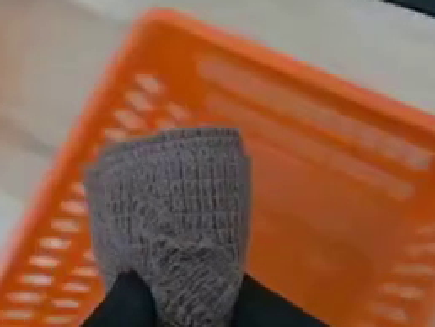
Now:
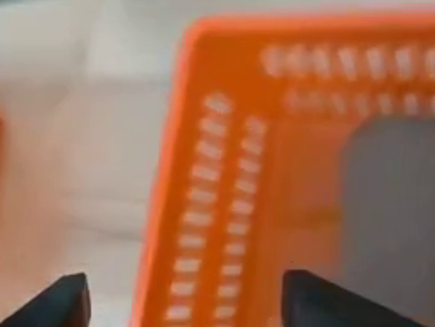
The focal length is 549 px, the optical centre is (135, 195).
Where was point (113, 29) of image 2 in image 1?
out of view
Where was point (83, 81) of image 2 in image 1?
out of view
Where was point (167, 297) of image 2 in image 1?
[54, 216]
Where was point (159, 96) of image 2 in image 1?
[117, 41]
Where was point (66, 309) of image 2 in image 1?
on the gripper
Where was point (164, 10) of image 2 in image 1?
out of view
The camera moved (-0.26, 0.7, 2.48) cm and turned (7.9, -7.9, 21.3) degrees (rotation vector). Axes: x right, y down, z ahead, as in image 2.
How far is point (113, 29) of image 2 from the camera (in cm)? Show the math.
Match in image 1: out of view, so can't triangulate
Estimated depth: about 24.9 cm
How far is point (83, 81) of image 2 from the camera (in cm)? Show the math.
Match in image 1: out of view, so can't triangulate
Estimated depth: about 25.3 cm
